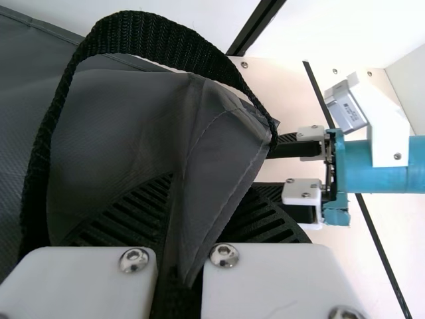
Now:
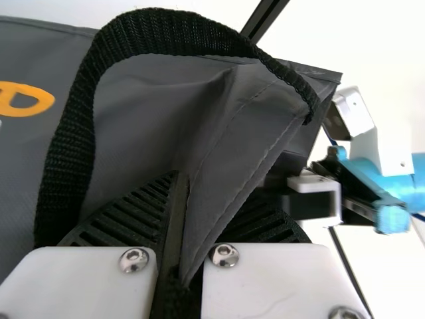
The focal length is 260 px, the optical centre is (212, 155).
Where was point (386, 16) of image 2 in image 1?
out of view
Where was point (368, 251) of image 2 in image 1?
[394, 223]
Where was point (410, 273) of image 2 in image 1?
out of view
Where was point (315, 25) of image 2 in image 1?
out of view
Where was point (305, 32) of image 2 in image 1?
out of view
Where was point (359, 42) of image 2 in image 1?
out of view
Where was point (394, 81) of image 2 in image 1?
out of view
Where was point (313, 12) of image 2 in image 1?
out of view
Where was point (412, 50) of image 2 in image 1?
out of view
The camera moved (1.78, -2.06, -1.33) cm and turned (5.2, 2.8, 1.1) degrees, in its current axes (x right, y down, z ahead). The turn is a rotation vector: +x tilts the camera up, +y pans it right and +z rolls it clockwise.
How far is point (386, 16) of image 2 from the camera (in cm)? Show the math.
In image 1: out of view, so can't triangulate
Depth: about 44.7 cm
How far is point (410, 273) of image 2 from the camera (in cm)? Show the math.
In image 1: out of view, so can't triangulate
Depth: about 55.4 cm
